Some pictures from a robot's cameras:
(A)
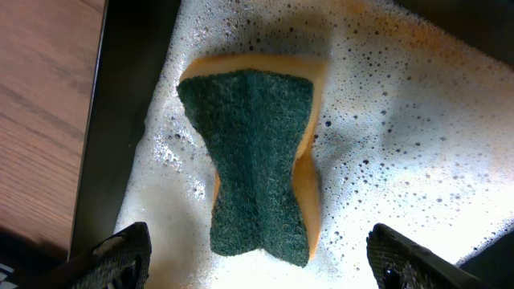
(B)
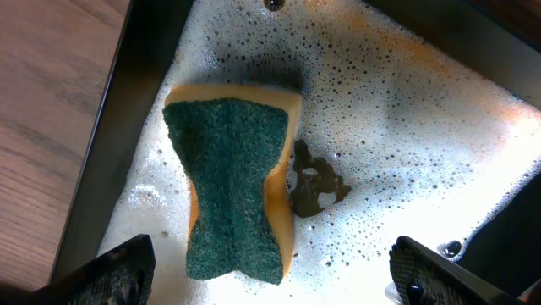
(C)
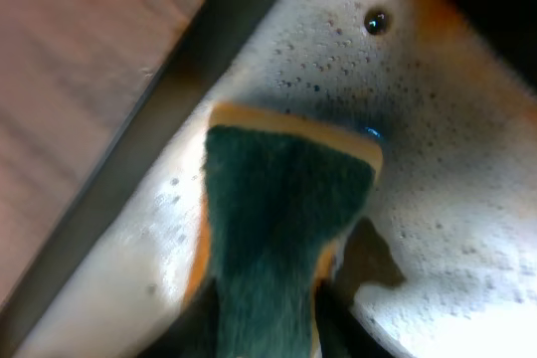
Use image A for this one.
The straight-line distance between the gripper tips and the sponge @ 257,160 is 2.8 cm.
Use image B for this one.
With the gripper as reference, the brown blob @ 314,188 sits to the right.
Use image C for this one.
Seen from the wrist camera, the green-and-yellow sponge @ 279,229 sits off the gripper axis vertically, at 1.7 cm up.
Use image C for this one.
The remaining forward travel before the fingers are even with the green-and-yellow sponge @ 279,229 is 0.9 cm.
